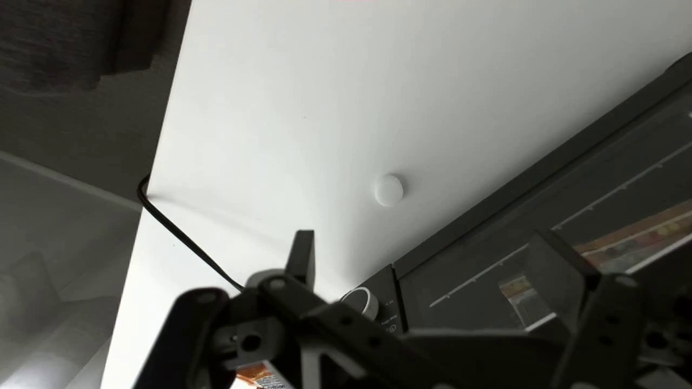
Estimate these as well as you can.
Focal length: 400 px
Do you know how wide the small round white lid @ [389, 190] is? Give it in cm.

2.9 centimeters

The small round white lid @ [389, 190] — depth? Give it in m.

0.366 meters

